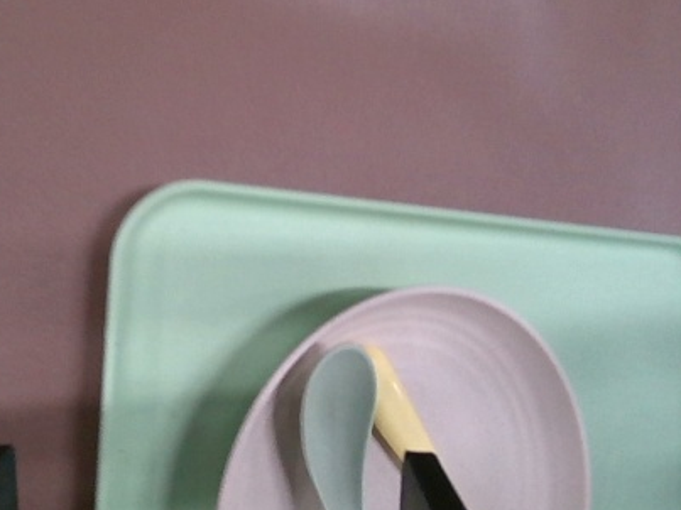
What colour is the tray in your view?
The tray is pale mint green.

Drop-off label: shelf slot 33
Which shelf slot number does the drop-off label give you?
The label gives shelf slot 33.

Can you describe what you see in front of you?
I see a tray with rounded corners lying on a plain surface, with a round, shallow dish on it. A spoon and a second, slender item lie in the dish. Dark parts that look like my gripper show at the lower edge of the view, and the picture is a little blurry.

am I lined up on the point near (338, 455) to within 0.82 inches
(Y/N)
N.

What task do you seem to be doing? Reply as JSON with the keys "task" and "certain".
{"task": "picking up or placing an item in the dish", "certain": false}

